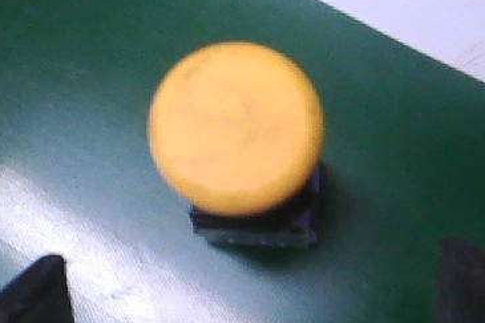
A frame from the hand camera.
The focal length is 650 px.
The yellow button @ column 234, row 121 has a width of 1.6 inches.
